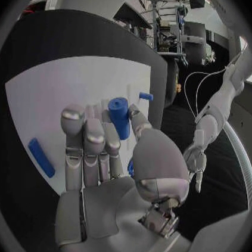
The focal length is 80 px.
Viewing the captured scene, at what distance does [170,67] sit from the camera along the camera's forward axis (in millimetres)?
1085

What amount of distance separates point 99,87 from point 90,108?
3.6 cm

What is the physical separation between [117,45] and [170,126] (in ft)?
5.96

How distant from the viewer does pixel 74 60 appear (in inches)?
3.52

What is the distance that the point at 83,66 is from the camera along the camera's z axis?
10.3 cm

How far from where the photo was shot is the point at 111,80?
15.5 cm

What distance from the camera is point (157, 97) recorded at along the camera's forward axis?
0.45 metres

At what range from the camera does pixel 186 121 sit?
1.83 meters

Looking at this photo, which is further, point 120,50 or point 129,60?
point 129,60

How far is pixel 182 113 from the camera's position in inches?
85.75

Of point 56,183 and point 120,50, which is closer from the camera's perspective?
point 56,183

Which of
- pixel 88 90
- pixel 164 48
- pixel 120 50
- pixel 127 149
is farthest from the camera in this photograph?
pixel 164 48

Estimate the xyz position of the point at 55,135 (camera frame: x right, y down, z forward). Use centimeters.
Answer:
(-10.4, 0.9, 9.0)

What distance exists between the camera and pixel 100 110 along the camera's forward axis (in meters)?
0.15

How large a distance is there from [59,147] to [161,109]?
0.68m

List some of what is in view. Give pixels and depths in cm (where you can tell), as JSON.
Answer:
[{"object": "blue bar", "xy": [40, 158]}, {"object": "small blue peg", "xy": [145, 95], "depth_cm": 23.6}]

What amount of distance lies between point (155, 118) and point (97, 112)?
17.22 inches

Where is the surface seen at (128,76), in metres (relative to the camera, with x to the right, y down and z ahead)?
(0.007, -0.103, 0.193)
